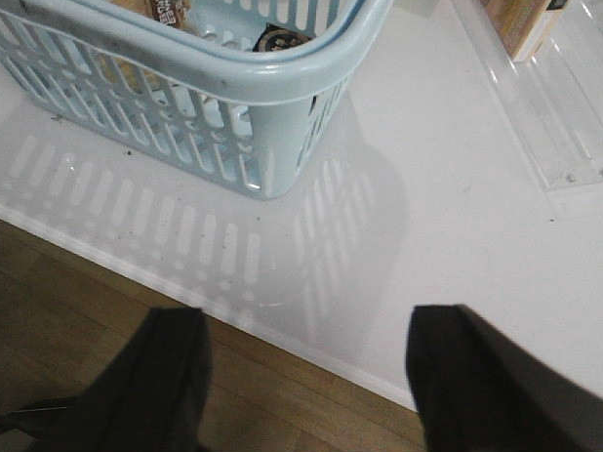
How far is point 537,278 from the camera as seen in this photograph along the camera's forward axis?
37.9 cm

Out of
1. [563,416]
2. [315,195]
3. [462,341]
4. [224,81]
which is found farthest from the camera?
[315,195]

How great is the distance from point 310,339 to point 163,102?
19.3cm

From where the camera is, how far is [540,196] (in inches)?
16.18

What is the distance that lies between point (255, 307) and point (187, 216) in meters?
0.094

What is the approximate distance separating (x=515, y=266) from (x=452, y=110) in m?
0.154

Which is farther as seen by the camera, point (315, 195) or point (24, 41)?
point (315, 195)

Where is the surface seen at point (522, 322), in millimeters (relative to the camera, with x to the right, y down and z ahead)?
(164, 72, 364)

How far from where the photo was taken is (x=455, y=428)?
0.272 feet

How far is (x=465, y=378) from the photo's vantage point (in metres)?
0.090

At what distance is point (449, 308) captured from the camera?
11.2 cm

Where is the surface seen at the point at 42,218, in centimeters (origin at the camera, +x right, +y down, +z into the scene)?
(-20.5, -0.6, 38.2)

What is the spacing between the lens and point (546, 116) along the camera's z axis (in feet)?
1.469

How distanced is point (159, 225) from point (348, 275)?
156mm

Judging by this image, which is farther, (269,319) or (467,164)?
(467,164)

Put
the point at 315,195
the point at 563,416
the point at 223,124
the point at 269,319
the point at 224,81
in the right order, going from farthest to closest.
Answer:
the point at 315,195 → the point at 269,319 → the point at 223,124 → the point at 224,81 → the point at 563,416

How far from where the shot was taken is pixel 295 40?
0.430m

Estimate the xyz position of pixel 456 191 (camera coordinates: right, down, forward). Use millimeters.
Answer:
(131, -29, 409)

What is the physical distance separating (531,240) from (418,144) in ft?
0.401

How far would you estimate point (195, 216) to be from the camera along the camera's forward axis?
1.275 feet

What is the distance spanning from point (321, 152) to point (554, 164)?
205mm

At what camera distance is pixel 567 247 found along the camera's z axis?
39.2 centimetres

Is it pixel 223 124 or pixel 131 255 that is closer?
pixel 223 124
